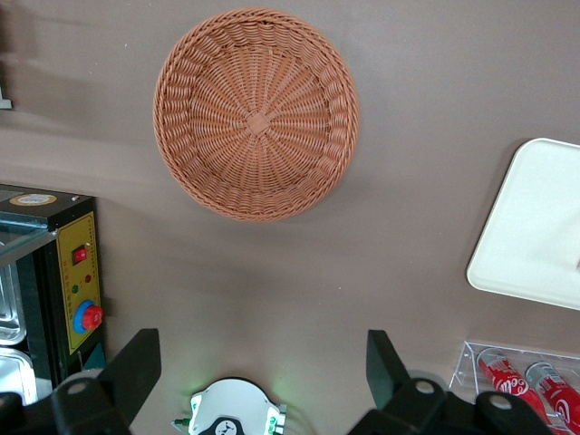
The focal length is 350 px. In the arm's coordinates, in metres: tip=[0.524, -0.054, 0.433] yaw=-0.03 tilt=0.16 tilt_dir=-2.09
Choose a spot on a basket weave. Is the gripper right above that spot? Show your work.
Basket weave: at (256, 104)
Going straight down, the gripper lands at: (303, 175)
Gap right in the picture ≈ -0.069 m
Gap up in the picture ≈ 0.109 m
Picture right, in the arm's axes = (cos(yaw), sin(yaw)) = (cos(-0.03), sin(-0.03)) = (1.000, -0.030)
Picture up, in the arm's axes = (-sin(yaw), cos(yaw)) = (0.030, 1.000)
Move = gap right × picture right + gap up × picture up = -0.069 × (1.000, -0.030) + 0.109 × (0.030, 1.000) = (-0.066, 0.111) m
Target = tip + move = (0.524, -0.054) + (-0.066, 0.111) = (0.458, 0.057) m
Distance to move = √((-0.066)² + 0.111²) = 0.129 m
Lined up (within 0.02 m)? 0.129 ≥ 0.02, so no
